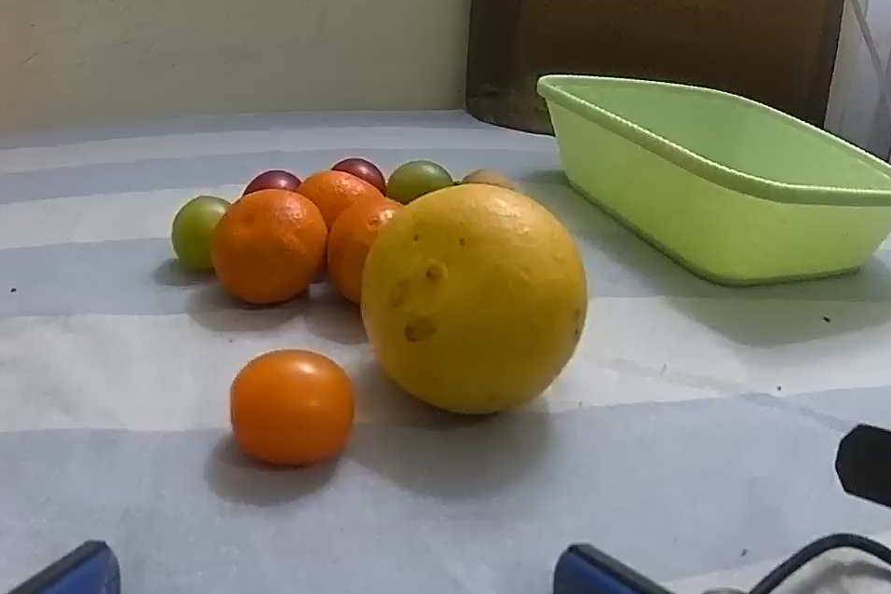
The small orange located at <290, 396> is roughly 1.2 in across.
Between the small orange located at <290, 396> and the green basket, the more distant from the lens is the green basket.
